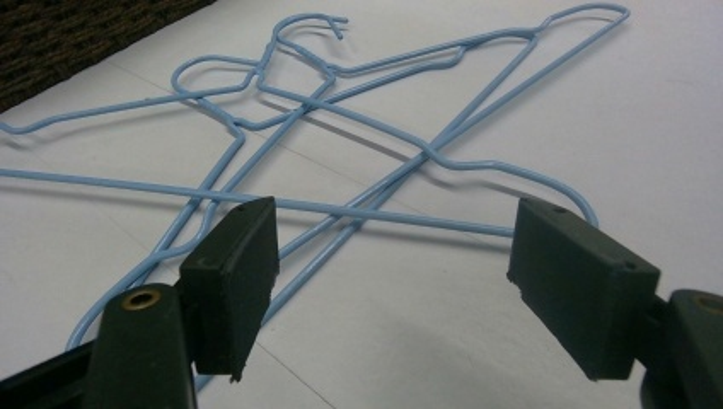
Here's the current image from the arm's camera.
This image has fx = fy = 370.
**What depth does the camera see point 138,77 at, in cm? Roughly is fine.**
29 centimeters

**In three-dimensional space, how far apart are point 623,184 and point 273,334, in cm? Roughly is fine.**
18 centimeters

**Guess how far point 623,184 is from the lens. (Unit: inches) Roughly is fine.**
7 inches

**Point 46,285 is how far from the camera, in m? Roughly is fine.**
0.18 meters

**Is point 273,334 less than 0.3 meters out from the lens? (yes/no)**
yes

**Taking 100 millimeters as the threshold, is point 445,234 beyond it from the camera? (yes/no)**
yes

